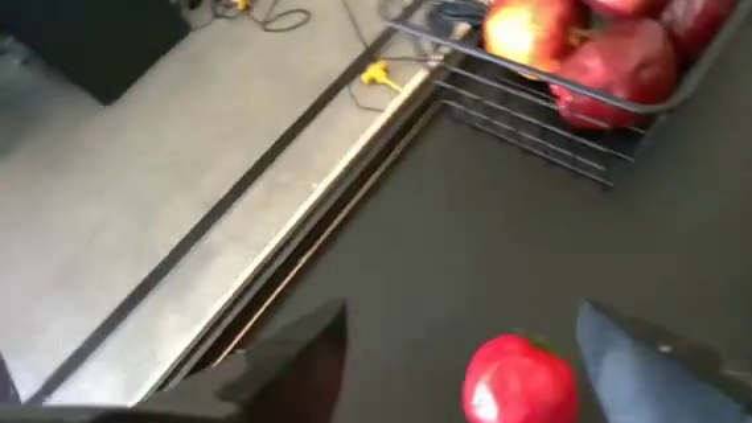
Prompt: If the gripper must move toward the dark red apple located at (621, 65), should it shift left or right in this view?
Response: right

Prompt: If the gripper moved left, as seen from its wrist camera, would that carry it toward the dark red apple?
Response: no

